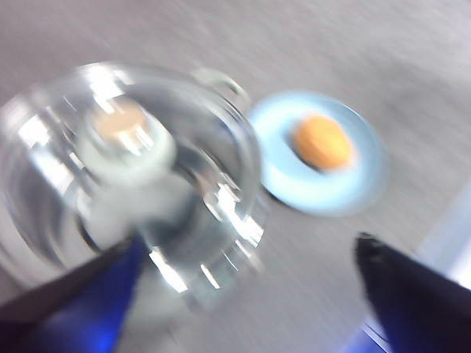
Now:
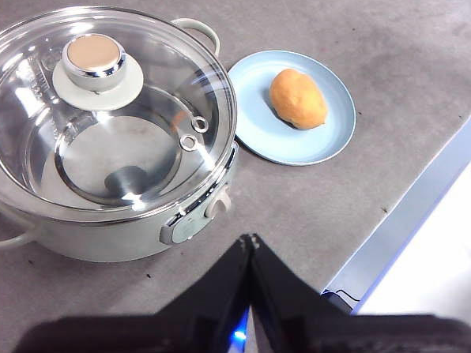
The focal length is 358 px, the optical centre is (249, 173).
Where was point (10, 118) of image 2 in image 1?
[32, 184]
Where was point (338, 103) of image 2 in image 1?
[365, 144]
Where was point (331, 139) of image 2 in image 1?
[360, 183]
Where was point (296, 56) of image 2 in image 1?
[318, 98]
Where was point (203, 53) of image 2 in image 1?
[227, 108]
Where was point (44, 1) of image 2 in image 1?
[66, 55]
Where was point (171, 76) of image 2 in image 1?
[195, 130]
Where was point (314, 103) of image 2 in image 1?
[341, 148]
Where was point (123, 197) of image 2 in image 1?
[147, 257]
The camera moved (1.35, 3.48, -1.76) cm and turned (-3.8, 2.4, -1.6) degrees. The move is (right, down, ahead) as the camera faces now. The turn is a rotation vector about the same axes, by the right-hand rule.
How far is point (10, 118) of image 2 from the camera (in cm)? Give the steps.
Match in image 1: (32, 184)
Lens distortion: small
Without the rotation = (32, 184) rotated by (3.8, -2.4, 1.6) degrees = (11, 154)
Parallax in y = 154 - 118 = 36 px
Pixels from centre = 154 - 173 = -19 px
Depth = (focal length * move down - pixels from centre * move ahead) / parallax = (358 * 3.48 - (-19) * (-1.76)) / 36 = (1245.84 - 33.44) / 36 = 1212.4 / 36 = 33.7 cm
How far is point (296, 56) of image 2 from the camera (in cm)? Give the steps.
Match in image 1: (318, 98)
Lens distortion: small
Without the rotation = (318, 98) rotated by (3.8, -2.4, 1.6) degrees = (306, 75)
Parallax in y = 75 - 56 = 19 px
Pixels from centre = 75 - 173 = -98 px
Depth = (focal length * move down - pixels from centre * move ahead) / parallax = (358 * 3.48 - (-98) * (-1.76)) / 19 = (1245.84 - 172.48) / 19 = 1073.36 / 19 = 56.5 cm
